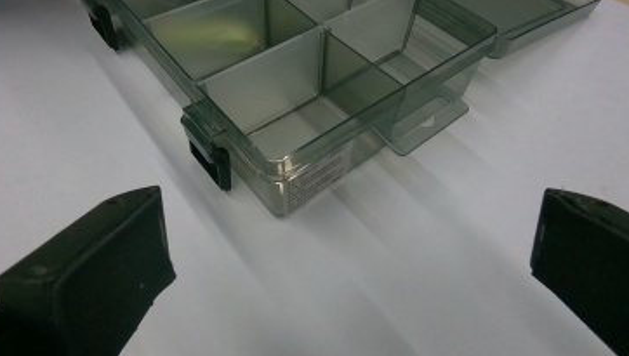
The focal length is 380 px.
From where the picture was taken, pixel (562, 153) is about nineteen centimetres away.
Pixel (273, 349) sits thirteen centimetres from the camera.
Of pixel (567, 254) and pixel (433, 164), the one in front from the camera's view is pixel (567, 254).
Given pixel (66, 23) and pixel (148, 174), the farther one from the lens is pixel (66, 23).
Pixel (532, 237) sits sixteen centimetres from the camera.
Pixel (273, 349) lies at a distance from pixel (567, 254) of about nine centimetres.
